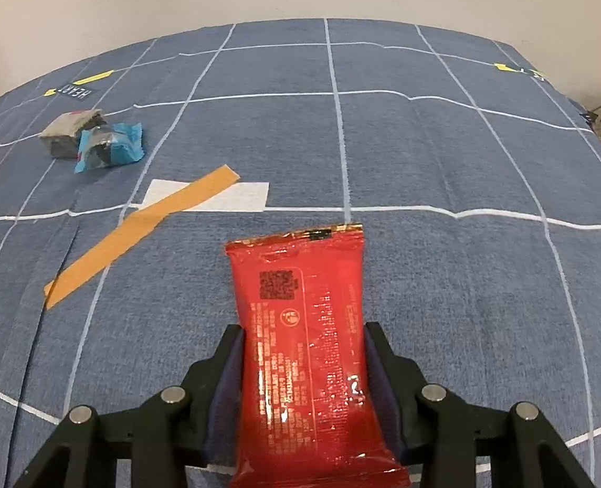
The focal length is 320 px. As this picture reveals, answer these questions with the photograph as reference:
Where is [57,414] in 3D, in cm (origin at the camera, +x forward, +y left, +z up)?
(10.4, 11.6, -8.1)

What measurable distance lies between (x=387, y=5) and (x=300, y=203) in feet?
1.233

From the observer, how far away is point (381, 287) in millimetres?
139

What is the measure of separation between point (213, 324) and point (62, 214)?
146mm

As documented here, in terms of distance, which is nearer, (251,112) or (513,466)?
(513,466)

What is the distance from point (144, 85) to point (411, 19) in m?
0.364

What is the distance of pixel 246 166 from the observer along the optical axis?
0.623 ft

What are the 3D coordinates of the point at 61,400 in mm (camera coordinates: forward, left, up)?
(109, 114, -74)

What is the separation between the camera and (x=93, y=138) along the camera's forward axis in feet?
0.610

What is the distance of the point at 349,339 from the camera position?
10.5 cm

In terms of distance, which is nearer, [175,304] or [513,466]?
[513,466]

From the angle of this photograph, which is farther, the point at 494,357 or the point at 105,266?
the point at 105,266

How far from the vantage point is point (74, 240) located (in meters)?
0.163

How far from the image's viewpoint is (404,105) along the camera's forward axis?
0.227 metres

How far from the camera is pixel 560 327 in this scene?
4.67 inches

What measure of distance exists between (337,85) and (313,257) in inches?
7.21

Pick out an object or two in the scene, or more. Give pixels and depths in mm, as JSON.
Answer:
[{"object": "grey packet", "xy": [69, 129], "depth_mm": 199}, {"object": "red snack packet", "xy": [307, 331], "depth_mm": 107}, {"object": "blue wrapper", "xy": [111, 146], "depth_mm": 186}, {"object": "blue gridded cloth", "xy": [465, 158], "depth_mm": 189}]

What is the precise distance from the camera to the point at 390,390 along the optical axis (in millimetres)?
74
